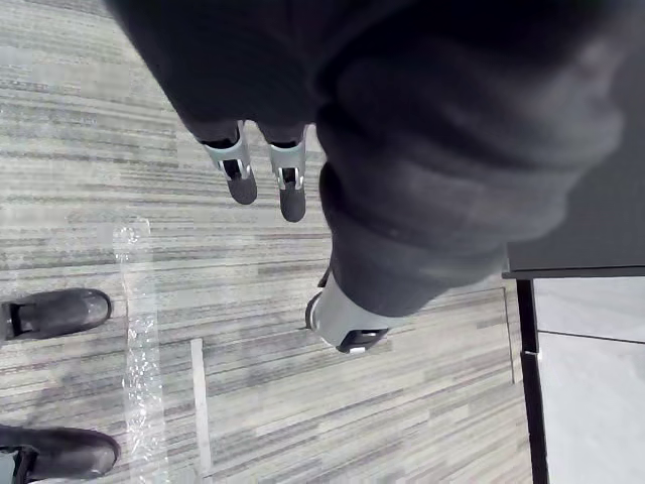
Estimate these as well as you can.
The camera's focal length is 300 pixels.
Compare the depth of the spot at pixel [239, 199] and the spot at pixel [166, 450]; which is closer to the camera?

In the comparison between the spot at pixel [239, 199] and the spot at pixel [166, 450], the closer to the camera is the spot at pixel [239, 199].

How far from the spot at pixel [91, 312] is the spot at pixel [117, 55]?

The actual distance between the spot at pixel [117, 55] and the spot at pixel [91, 312] is close to 422 mm.

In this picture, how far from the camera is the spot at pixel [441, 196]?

The spot at pixel [441, 196] has a depth from the camera of 68 mm.

